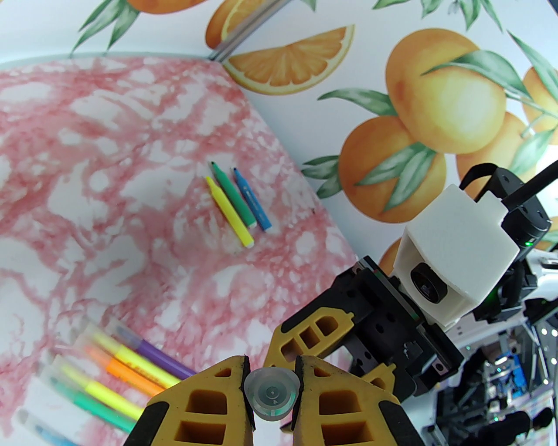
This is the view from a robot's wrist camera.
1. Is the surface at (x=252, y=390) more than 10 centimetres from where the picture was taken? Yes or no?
No
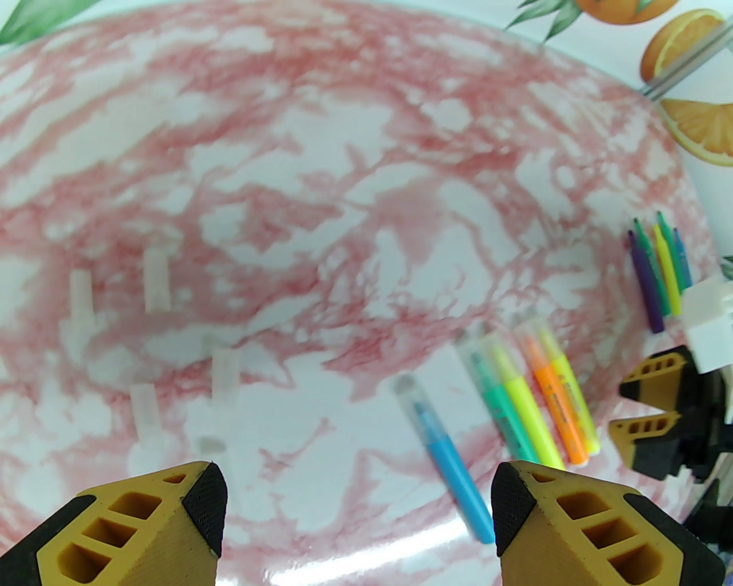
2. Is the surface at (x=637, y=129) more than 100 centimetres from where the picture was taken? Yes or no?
No
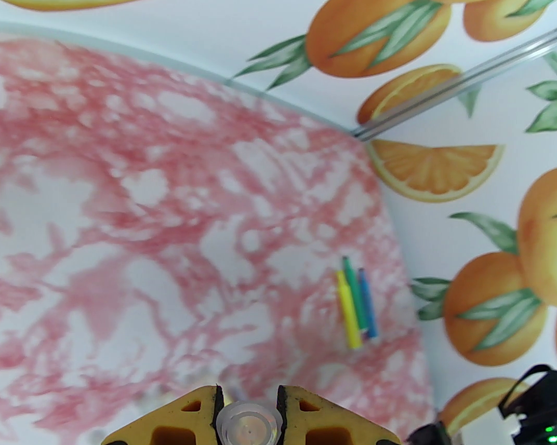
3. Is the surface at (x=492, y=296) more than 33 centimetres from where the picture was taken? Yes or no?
Yes
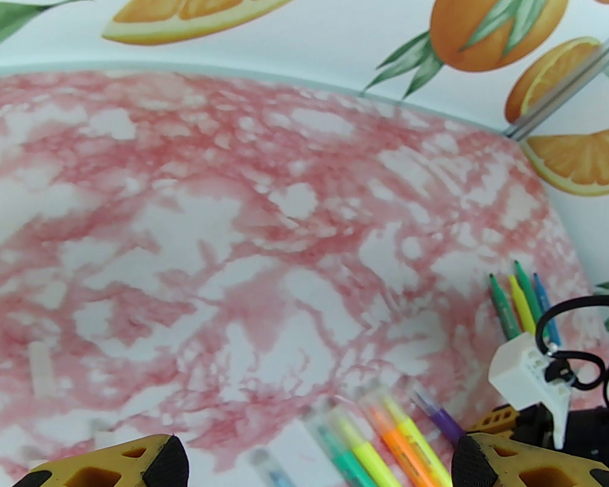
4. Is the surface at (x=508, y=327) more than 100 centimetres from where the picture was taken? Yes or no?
No
